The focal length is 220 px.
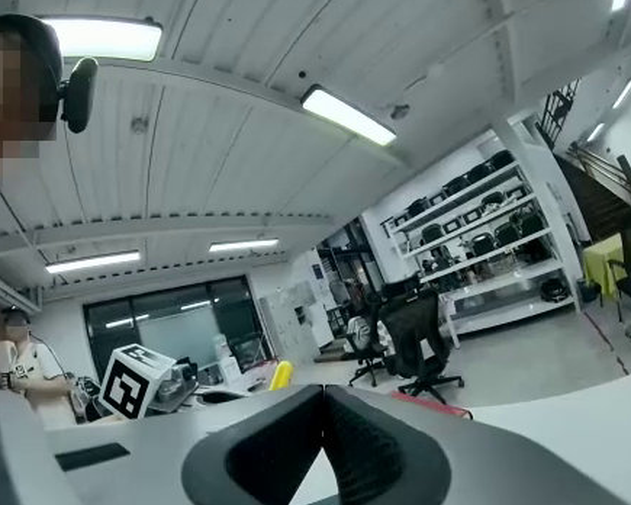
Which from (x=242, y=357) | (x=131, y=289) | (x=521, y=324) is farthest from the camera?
(x=242, y=357)

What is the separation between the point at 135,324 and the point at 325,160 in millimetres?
4605

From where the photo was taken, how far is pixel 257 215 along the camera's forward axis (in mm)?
3643

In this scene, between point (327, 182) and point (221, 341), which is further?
point (221, 341)

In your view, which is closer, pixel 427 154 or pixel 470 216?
pixel 470 216

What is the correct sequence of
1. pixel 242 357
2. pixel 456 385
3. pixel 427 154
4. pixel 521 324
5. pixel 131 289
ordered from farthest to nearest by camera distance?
pixel 242 357, pixel 131 289, pixel 427 154, pixel 521 324, pixel 456 385

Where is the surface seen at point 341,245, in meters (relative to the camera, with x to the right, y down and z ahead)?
(0.646, -0.168, 5.420)

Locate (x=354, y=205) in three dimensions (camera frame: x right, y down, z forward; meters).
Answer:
(0.780, -0.956, 4.359)

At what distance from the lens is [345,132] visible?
2.173m

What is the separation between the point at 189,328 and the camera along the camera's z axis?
411.9 centimetres

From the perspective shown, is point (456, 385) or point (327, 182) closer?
point (456, 385)

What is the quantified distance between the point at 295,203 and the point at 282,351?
3.070m

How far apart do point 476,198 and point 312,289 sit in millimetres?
3833

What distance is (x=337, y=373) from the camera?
334.3cm

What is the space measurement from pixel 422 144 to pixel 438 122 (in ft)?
1.566

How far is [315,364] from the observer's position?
4.302m

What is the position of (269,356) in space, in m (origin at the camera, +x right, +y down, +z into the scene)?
(-1.084, 2.355, 4.625)

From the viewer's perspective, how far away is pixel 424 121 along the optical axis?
8.526 feet

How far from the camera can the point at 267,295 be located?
4.789 m

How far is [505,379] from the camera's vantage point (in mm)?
1342

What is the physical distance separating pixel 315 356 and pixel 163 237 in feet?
12.921

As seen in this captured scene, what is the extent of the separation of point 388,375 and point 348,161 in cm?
300.5

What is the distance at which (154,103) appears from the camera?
1.327 meters
